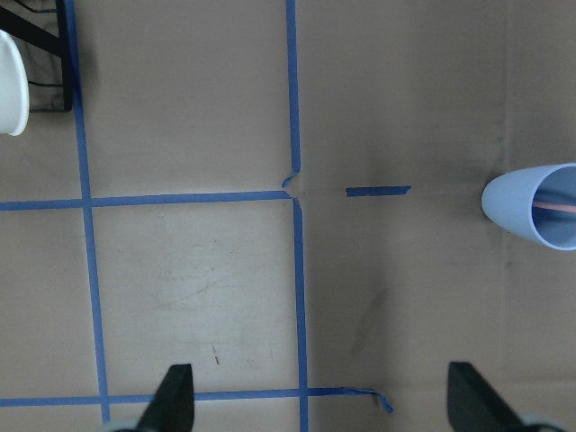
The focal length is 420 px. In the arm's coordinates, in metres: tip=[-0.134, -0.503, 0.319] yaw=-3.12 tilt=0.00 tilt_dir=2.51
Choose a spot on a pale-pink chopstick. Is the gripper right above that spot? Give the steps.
Pale-pink chopstick: pixel (559, 207)
Going straight down, the gripper lands at: (300, 237)
Gap right in the picture ≈ 0.267 m
Gap up in the picture ≈ 0.036 m
Picture right, in the arm's axes = (cos(yaw), sin(yaw)) = (cos(-3.12), sin(-3.12)) = (-1.000, -0.022)
Picture up, in the arm's axes = (-sin(yaw), cos(yaw)) = (0.022, -1.000)
Move = gap right × picture right + gap up × picture up = 0.267 × (-1.000, -0.022) + 0.036 × (0.022, -1.000) = (-0.266, -0.042) m
Goal = tip + move = (-0.134, -0.503) + (-0.266, -0.042) = (-0.400, -0.545) m
Length of the move = √((-0.266)² + (-0.042)²) = 0.269 m
Lined up (within 0.02 m)? 0.269 ≥ 0.02, so no
